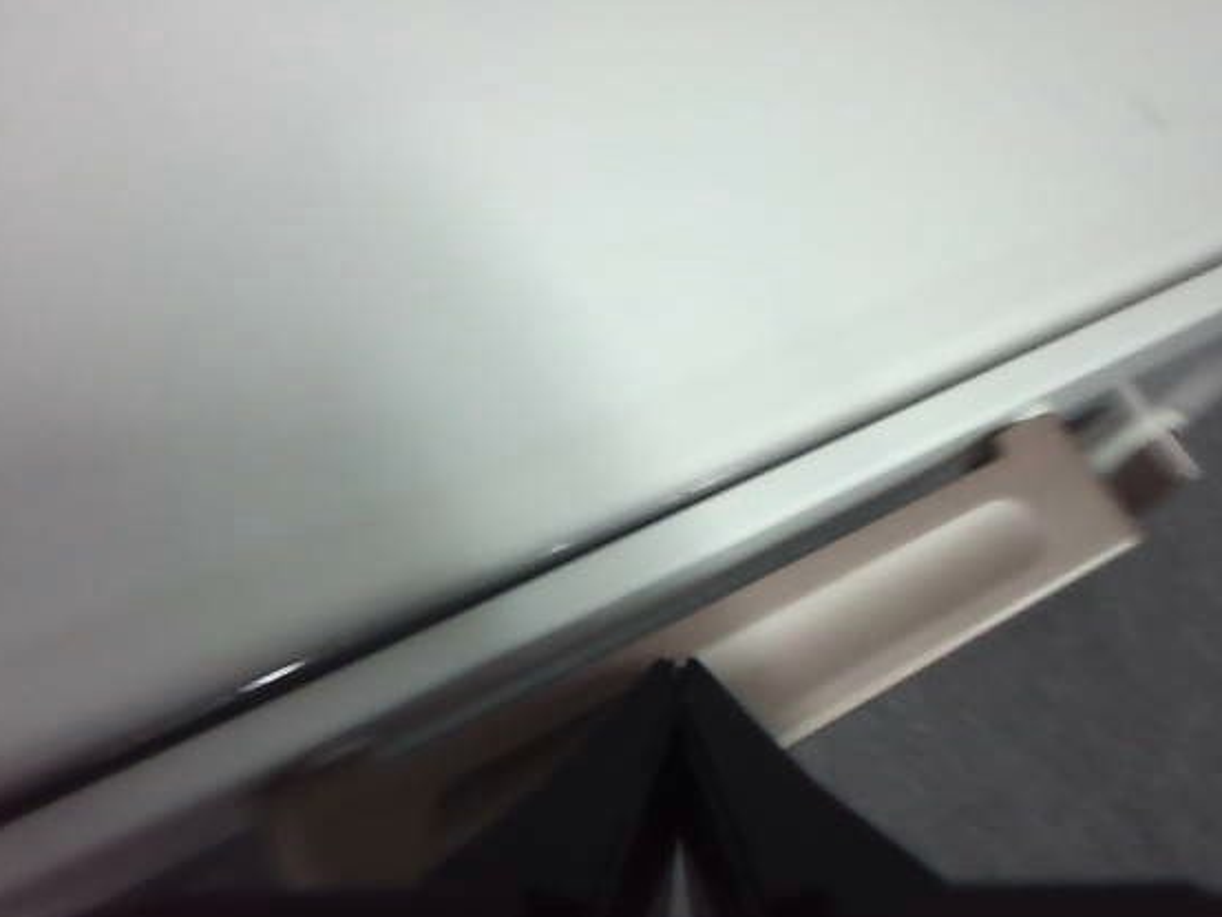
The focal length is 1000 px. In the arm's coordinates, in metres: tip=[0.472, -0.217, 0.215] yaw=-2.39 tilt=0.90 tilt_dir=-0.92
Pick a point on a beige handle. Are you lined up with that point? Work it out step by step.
Beige handle: pixel (924, 593)
Spot straight below the gripper: (682, 733)
Gap right in the image ≈ 0.037 m
Gap up in the image ≈ 0.023 m
Image right, in the arm's axes = (cos(yaw), sin(yaw)) = (cos(-2.39), sin(-2.39)) = (-0.731, -0.683)
Image up, in the arm's axes = (-sin(yaw), cos(yaw)) = (0.683, -0.731)
Move = gap right × image right + gap up × image up = 0.037 × (-0.731, -0.683) + 0.023 × (0.683, -0.731) = (-0.011, -0.042) m
Goal = tip + move = (0.472, -0.217) + (-0.011, -0.042) = (0.461, -0.259) m
Distance to move = √((-0.011)² + (-0.042)²) = 0.043 m
Lined up (within 0.02 m)? 0.043 ≥ 0.02, so no
